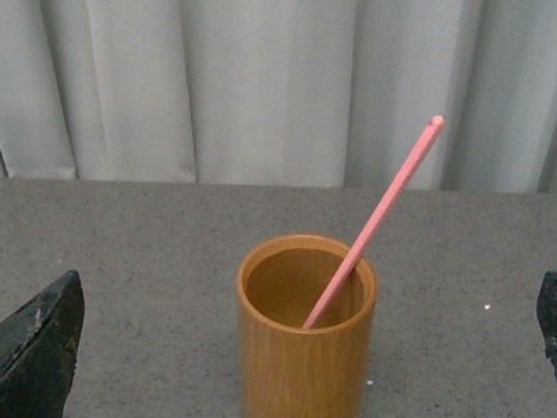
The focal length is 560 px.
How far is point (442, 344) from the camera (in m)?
0.434
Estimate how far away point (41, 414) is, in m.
0.084
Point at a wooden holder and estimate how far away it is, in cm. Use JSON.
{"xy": [301, 376], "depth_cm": 29.9}
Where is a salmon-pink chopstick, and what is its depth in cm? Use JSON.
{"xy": [437, 123], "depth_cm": 29.7}
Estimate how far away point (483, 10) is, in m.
0.556
